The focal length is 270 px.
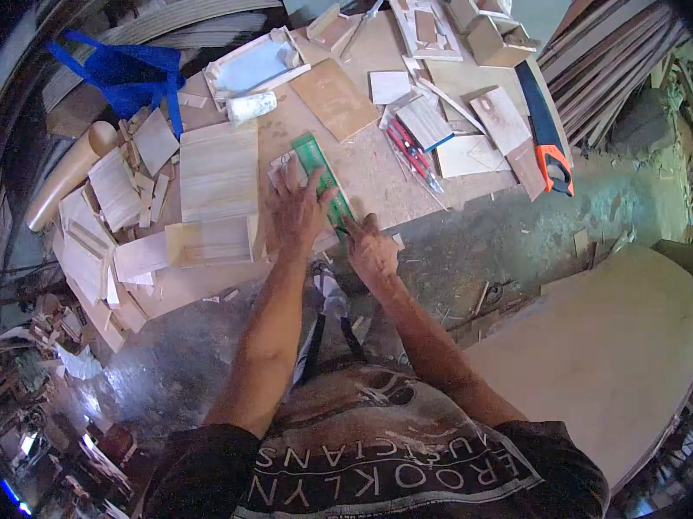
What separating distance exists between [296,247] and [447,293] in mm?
1173

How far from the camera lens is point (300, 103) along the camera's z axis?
479 millimetres

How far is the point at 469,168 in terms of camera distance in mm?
519

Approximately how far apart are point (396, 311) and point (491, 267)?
1241 millimetres

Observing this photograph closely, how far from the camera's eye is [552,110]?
486 mm

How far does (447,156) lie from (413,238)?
0.858m

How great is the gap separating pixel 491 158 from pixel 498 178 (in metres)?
0.051

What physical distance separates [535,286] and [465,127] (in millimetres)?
1453

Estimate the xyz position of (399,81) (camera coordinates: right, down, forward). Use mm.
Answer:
(113, -386, 472)

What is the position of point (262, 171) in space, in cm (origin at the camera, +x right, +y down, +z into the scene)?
(-17.4, -18.2, 51.0)

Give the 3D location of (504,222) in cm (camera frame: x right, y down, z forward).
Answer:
(92.6, -22.3, 135.9)

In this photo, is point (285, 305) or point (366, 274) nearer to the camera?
point (285, 305)

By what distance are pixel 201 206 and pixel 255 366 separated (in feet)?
1.252

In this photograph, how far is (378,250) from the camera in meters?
0.461

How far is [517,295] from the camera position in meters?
1.426

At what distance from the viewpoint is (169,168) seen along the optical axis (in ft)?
1.591

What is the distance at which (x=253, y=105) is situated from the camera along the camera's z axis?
43.0 centimetres

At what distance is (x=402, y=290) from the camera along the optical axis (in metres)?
0.438

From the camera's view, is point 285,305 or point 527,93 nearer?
point 285,305

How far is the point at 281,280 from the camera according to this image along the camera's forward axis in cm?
38.8
